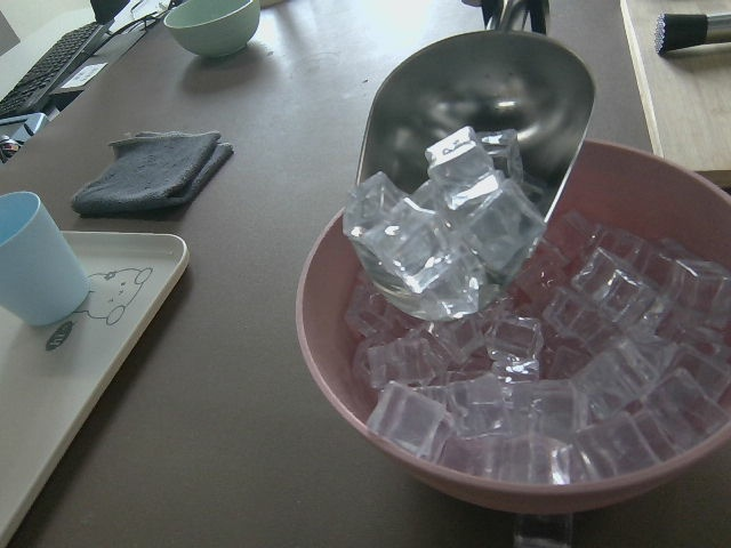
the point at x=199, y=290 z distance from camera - 0.412 m.
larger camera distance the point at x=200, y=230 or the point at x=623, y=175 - The point at x=200, y=230.
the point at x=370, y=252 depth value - 0.195 m.
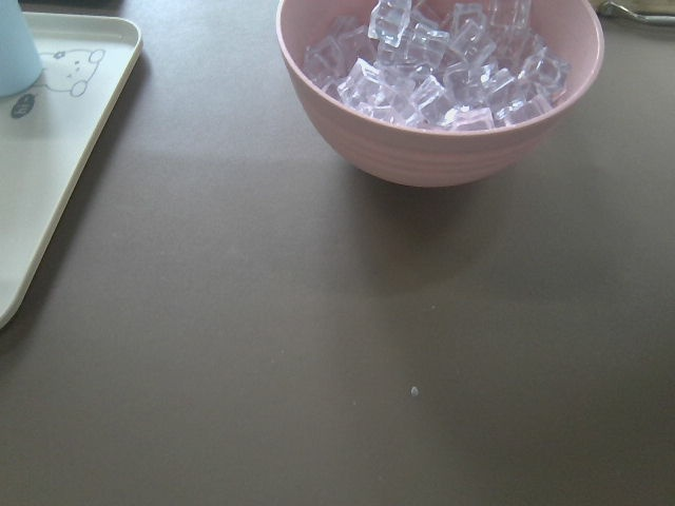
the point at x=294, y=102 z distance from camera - 0.398 m.
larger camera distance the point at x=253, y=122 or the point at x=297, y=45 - The point at x=253, y=122.
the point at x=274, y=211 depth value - 0.344 m.
